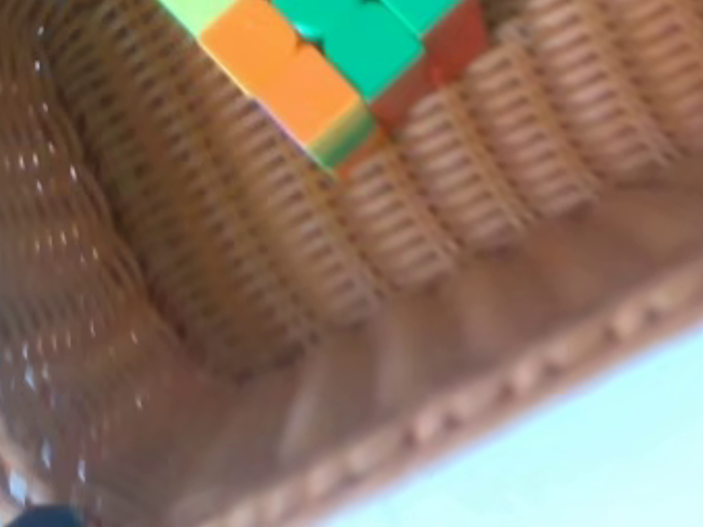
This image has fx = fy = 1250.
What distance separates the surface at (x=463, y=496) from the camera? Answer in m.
Roughly 0.355 meters from the viewpoint.
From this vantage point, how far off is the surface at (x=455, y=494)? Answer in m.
The surface at (x=455, y=494) sits about 0.355 meters away.
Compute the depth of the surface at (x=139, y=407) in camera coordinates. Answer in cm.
I'd say 32.7 centimeters.
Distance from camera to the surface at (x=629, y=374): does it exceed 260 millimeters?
Yes
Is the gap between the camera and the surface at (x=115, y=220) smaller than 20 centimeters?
No
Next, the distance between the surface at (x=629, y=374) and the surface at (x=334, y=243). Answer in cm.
About 9.1 centimeters, straight-line.
